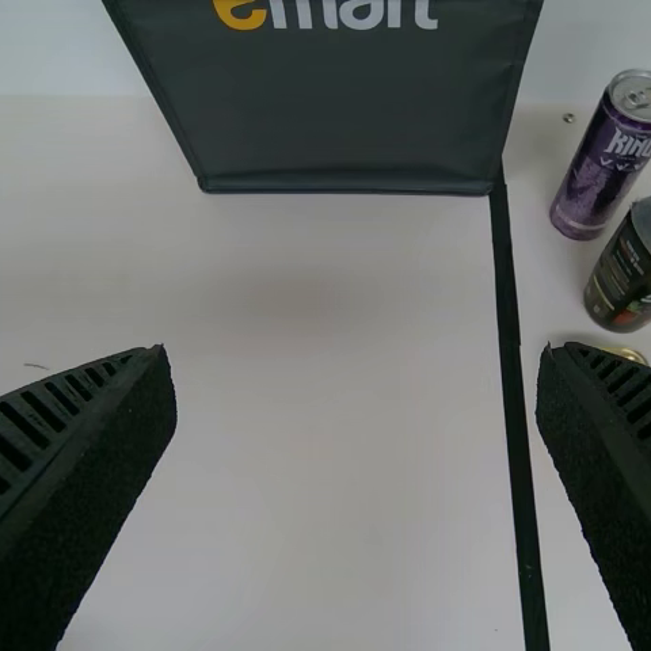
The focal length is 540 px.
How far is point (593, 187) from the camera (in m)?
0.453
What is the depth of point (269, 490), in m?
0.413
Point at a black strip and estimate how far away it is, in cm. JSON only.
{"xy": [503, 254], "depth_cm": 50.8}
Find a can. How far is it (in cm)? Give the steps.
Position in the image: (642, 102)
Endpoints: (583, 140), (641, 169)
Size in pixels = √((641 − 583)² + (169 − 140)²) = 65 px
Actual size ≈ 5.1 cm
Distance = focal length × actual size / size in pixels = 540 × 5.1 / 65 = 42.4 cm
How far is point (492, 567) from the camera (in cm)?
39.3
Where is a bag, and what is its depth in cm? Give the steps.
Position in the image: (286, 95)
Endpoints: (155, 97), (514, 97)
Size in pixels = 514 − 155 = 359 px
Actual size ≈ 28.8 cm
Distance = focal length × actual size / size in pixels = 540 × 28.8 / 359 = 43.3 cm
